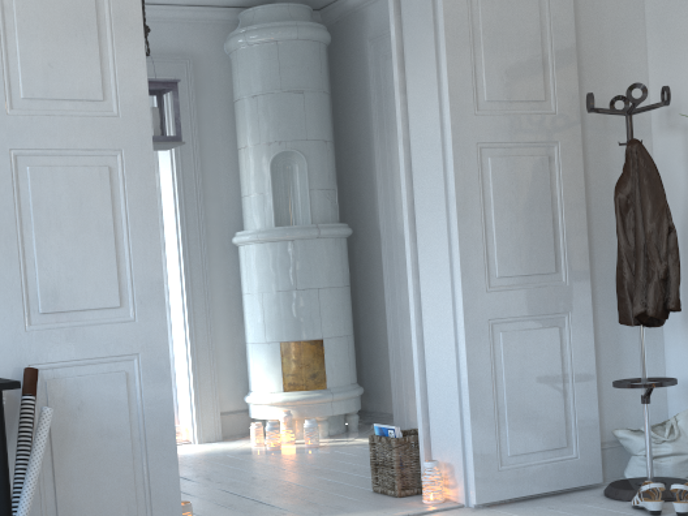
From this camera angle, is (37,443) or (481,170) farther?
(481,170)

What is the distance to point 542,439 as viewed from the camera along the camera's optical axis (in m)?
4.88

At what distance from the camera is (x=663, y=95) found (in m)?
4.90

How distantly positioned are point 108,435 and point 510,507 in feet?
5.69

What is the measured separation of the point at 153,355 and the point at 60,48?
3.61 feet

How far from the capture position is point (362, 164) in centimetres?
776

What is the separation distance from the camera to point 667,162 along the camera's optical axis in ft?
17.4

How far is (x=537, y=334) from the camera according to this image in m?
4.90

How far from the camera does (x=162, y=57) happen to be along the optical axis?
7416 mm

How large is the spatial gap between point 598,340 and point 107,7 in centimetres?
256

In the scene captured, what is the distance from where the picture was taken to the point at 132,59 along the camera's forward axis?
409 cm

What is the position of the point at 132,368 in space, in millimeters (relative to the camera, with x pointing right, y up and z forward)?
(-745, -386, 4011)

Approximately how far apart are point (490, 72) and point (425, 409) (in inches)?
56.8

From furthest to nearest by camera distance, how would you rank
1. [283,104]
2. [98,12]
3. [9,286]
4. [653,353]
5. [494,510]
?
[283,104], [653,353], [494,510], [98,12], [9,286]

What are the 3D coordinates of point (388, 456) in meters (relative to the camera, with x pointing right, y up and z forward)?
(0.20, -0.89, 5.14)

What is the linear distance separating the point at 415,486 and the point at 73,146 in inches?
87.7

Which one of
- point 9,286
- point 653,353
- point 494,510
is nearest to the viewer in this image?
point 9,286

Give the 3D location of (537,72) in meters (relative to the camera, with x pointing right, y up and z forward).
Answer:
(0.80, 0.77, 4.97)

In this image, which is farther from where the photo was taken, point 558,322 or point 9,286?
point 558,322

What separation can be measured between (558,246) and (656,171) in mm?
503

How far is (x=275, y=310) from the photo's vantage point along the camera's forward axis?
23.6ft

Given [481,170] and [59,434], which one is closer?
[59,434]

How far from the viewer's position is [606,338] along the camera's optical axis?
5.19 meters
